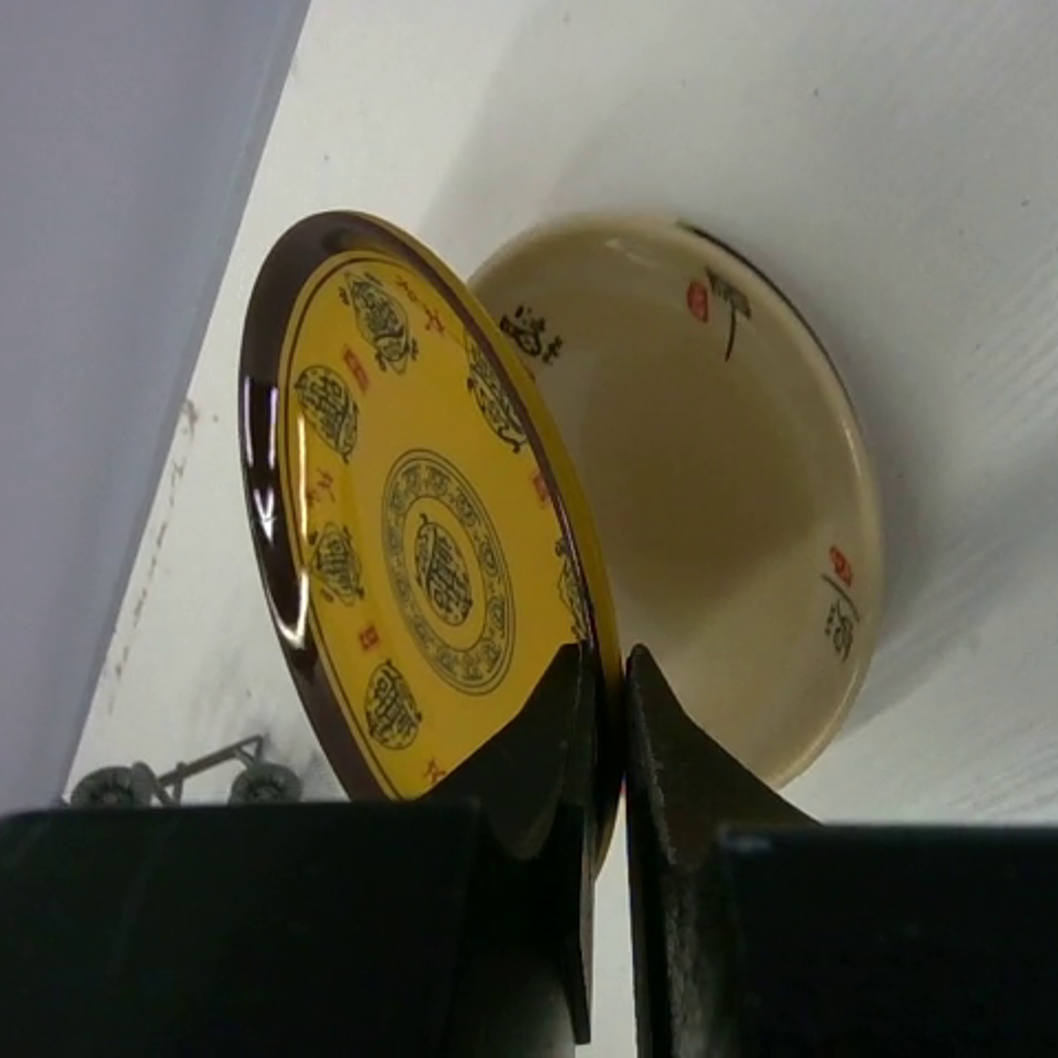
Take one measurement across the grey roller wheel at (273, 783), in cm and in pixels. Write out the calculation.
Physical size ≈ 2.9 cm
Endpoints: (232, 783), (300, 783)
Size in the image = 300 - 232 = 68 px
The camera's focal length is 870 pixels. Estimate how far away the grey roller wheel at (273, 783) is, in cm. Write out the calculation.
Depth = focal length * physical size / size in the image = 870 * 2.9 / 68 = 37.1 cm
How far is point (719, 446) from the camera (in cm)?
20.8
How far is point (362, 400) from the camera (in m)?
0.189
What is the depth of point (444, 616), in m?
0.192
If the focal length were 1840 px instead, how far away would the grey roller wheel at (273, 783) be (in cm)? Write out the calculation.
Depth = focal length * physical size / size in the image = 1840 * 2.9 / 68 = 78.5 cm
